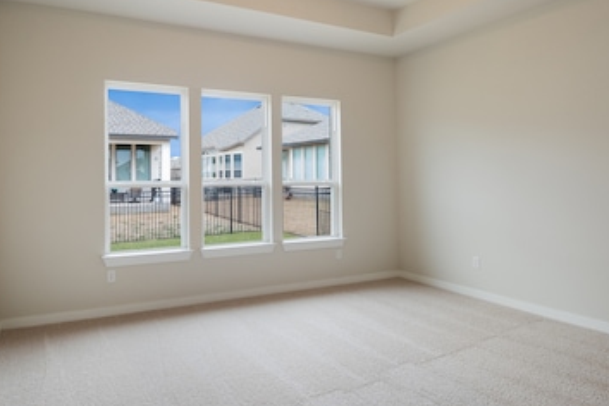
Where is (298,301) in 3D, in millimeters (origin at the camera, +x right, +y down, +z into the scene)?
(-110, 975, 4436)

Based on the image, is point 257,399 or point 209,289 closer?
point 257,399

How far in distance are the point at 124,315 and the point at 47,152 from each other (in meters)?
1.63

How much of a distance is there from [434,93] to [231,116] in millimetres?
2373

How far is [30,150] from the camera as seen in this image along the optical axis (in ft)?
10.8

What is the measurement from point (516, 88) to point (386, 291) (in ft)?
7.99

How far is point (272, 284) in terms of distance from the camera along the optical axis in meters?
4.69

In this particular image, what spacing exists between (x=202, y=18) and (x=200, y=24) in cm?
20

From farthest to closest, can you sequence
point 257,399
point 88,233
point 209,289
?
point 209,289
point 88,233
point 257,399

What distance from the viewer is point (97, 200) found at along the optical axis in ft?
11.9

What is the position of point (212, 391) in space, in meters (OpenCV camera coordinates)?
(-0.58, 1.12, 2.61)

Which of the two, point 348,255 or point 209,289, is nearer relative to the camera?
point 209,289

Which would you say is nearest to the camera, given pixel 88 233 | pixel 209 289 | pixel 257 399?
pixel 257 399

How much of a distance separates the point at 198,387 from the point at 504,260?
3.29 m

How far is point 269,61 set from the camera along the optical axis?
4.52m

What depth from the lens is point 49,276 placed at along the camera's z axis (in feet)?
11.3

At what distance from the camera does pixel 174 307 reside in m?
4.06

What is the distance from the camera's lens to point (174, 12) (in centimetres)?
360

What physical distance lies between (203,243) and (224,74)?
68.9 inches

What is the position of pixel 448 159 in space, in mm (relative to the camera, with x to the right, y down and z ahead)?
(1544, -523, 5046)

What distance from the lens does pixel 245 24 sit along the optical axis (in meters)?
4.01

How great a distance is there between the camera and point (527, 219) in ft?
14.4

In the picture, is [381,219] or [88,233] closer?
[88,233]
